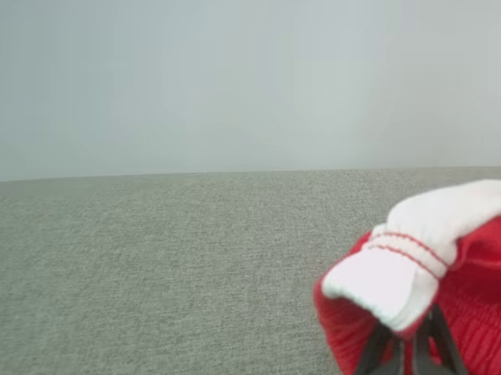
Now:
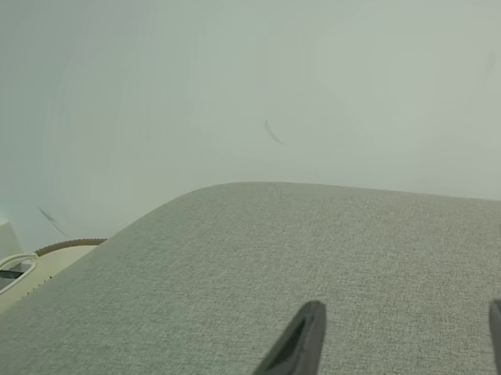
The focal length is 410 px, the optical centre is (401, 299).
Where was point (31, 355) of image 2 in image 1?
out of view
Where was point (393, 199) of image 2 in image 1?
[158, 203]
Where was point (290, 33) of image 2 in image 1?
out of view
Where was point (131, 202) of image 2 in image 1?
out of view
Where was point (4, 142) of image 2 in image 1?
out of view
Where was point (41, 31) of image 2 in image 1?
out of view
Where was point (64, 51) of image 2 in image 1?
out of view
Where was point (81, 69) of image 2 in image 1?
out of view
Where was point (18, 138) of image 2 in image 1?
out of view
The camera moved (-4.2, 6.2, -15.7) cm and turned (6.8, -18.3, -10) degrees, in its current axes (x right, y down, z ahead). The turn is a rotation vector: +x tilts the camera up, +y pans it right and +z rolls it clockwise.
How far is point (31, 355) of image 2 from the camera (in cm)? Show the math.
In image 1: out of view, so can't triangulate
Depth by eye: about 22.9 cm
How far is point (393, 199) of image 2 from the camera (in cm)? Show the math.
In image 1: (158, 203)
Lens distortion: small
With the camera's turn undone = (158, 203) rotated by (-6.8, 18.3, 10) degrees = (327, 237)
Parallax in x = 327 - 393 = -66 px
Pixels from centre = 327 - 401 = -74 px
Depth = (focal length * move right - pixels from centre * move ahead) / parallax = (410 * (-4.2) - (-74) * (-15.7)) / (-66) = (-1722 - 1161.8) / (-66) = -2883.8 / (-66) = 43.7 cm
